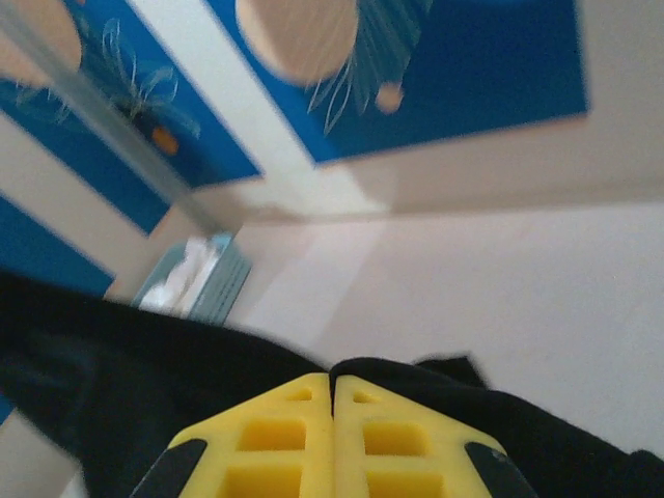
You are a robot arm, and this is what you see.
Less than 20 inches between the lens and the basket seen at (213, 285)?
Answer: Nope.
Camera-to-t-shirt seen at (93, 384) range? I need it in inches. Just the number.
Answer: 6.3
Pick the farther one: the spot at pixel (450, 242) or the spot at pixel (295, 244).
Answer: spot at pixel (295, 244)
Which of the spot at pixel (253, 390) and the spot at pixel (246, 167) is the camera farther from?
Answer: spot at pixel (246, 167)
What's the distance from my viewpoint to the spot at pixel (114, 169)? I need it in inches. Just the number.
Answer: 33.2
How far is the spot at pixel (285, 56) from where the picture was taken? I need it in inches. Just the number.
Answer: 22.2
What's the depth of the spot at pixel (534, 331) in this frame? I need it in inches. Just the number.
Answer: 18.4
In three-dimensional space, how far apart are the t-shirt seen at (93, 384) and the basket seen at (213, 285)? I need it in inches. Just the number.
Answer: 23.8
